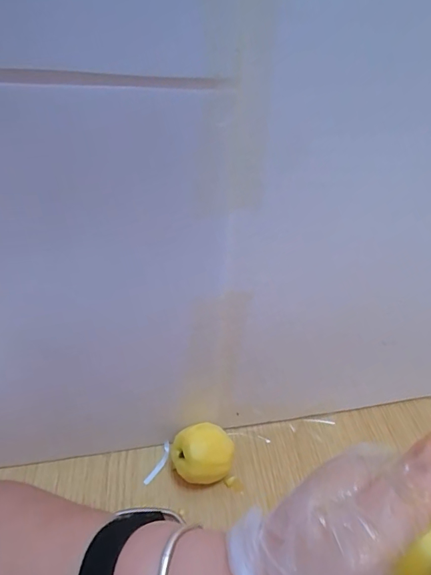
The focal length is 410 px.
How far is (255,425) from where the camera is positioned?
431 millimetres

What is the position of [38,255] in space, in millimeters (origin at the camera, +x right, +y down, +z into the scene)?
(-155, -28, 358)

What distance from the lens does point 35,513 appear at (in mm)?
244

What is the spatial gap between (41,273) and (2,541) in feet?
0.702

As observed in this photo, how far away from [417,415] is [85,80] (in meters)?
0.458

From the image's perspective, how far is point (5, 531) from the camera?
23.1 cm

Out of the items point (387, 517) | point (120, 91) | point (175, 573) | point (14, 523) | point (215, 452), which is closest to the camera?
point (387, 517)

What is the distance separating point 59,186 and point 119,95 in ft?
0.352

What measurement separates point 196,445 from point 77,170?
0.244m

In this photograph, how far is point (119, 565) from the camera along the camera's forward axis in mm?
200

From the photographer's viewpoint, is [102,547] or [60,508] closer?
[102,547]

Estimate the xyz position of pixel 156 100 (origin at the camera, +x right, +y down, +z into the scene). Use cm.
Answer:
(-3.1, -9.8, 21.5)

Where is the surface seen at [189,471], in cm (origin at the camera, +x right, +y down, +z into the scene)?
(-2.3, 16.0, 35.7)

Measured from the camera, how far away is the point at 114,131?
0.783 feet

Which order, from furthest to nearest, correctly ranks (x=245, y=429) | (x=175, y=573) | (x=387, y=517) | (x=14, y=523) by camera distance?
(x=245, y=429), (x=14, y=523), (x=175, y=573), (x=387, y=517)

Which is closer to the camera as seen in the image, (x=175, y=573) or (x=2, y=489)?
(x=175, y=573)

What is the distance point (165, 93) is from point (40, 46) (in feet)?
0.284

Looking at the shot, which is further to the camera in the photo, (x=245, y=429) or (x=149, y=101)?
(x=245, y=429)

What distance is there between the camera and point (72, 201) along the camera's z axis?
309mm

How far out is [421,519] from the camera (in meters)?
0.153

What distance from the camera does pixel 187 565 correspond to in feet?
0.607

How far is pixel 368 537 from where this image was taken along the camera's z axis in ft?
0.494

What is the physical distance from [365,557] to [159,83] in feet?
0.735
